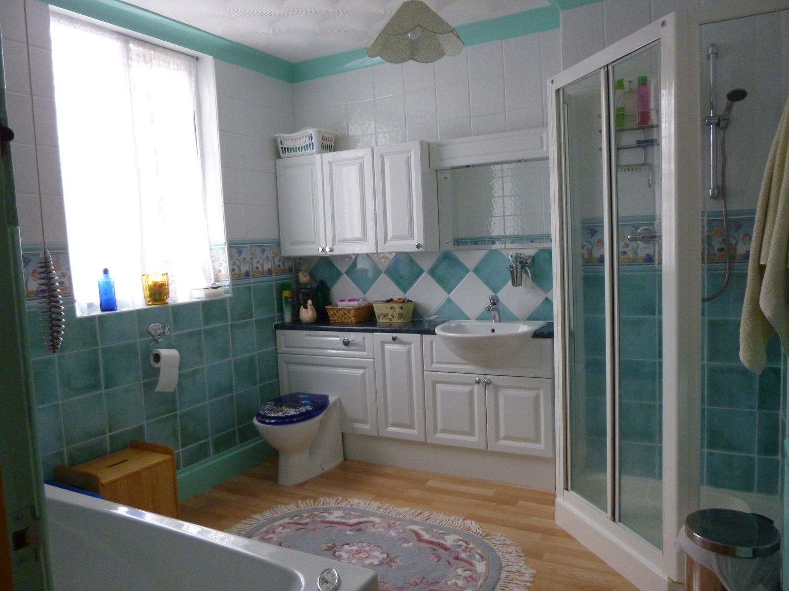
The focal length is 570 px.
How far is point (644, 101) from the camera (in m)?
2.477
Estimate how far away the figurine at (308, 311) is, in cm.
347.6
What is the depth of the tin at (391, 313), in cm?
345.4
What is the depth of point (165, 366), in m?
2.709
